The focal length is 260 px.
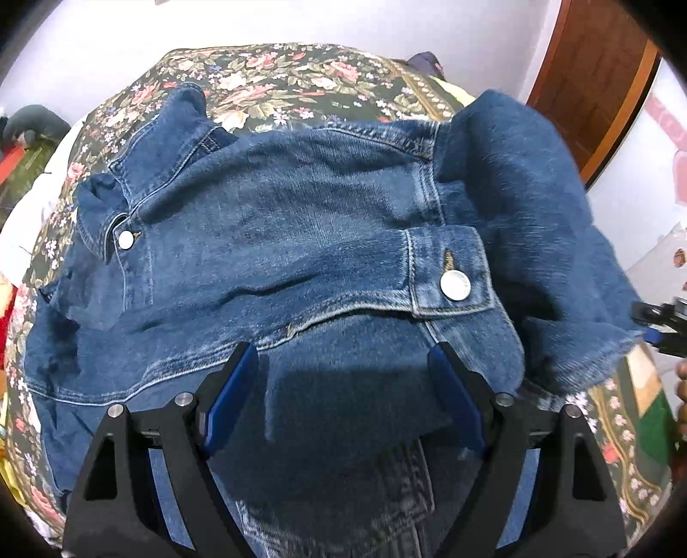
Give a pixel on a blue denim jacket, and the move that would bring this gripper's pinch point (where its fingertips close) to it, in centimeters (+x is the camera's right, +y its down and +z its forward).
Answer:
(275, 240), offset (-4.6, -5.9, 4.0)

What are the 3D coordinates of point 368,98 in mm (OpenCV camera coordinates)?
(29, -219, 270)

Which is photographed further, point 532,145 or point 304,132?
point 304,132

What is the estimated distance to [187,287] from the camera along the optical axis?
165 mm

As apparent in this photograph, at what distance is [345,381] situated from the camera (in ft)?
0.390

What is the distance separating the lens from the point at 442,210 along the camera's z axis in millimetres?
167

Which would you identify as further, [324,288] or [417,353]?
[324,288]

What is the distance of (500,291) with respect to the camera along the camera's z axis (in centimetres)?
12.8

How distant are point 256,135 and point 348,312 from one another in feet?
0.430

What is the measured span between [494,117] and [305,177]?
0.124m

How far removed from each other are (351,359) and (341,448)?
45 mm

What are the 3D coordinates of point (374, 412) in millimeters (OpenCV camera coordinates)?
(14, 63, 111)

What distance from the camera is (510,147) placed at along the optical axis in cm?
10.4

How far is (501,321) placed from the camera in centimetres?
11.0

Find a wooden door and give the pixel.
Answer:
(592, 86)

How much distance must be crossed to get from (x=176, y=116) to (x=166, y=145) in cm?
2.7

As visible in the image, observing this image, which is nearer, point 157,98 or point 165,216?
point 165,216

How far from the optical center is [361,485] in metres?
0.102

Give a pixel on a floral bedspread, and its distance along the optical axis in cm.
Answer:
[266, 81], 25.3 cm

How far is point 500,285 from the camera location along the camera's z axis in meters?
0.127
